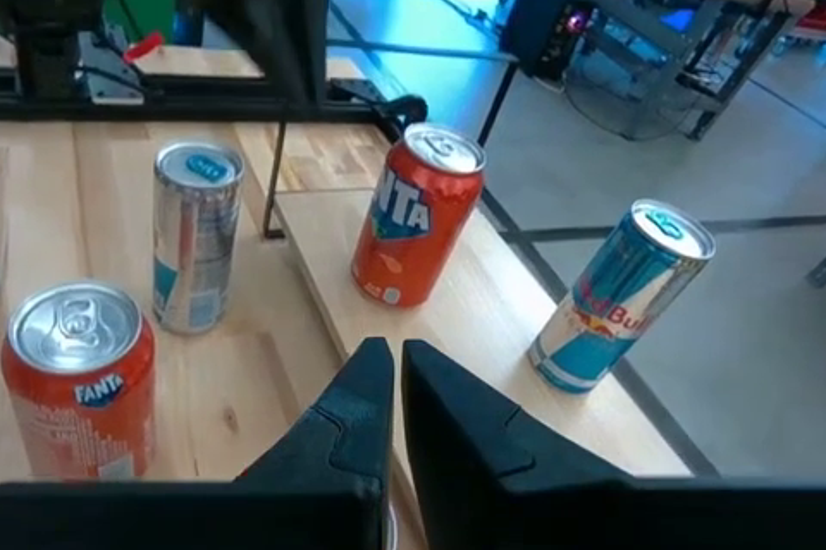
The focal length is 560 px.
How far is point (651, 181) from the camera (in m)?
2.83
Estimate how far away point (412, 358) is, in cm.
9.5
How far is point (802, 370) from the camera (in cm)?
200.5
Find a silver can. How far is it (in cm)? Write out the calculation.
Position in the image: (198, 167)
Endpoints: (153, 237), (232, 239)
Apparent size = √((232 − 153)² + (239 − 237)²) = 79 px
True size ≈ 5.0 cm
Distance = focal length × true size ÷ apparent size = 560 × 5.0 ÷ 79 = 35.4 cm
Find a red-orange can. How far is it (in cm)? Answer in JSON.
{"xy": [76, 360], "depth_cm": 23.7}
